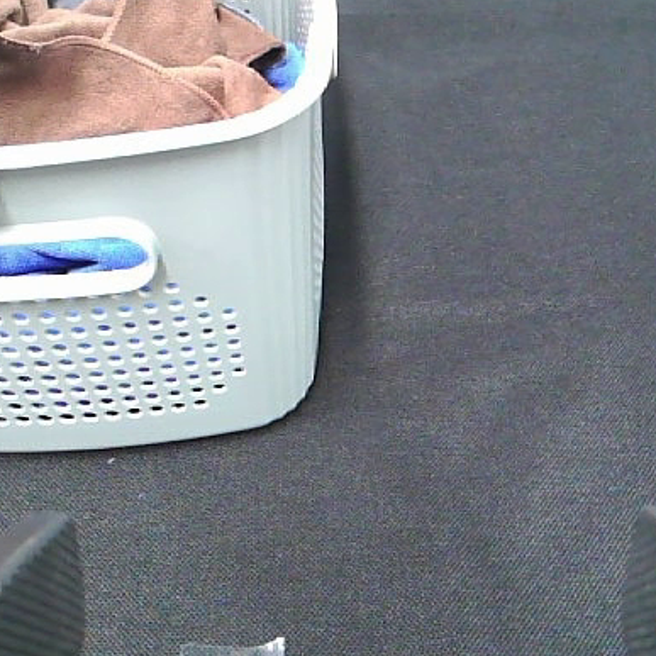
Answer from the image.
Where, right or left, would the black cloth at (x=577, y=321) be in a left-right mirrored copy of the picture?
left
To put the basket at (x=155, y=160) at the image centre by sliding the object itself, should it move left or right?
right
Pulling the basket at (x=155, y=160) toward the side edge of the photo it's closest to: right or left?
left
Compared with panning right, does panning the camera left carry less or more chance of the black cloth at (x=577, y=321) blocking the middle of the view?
less
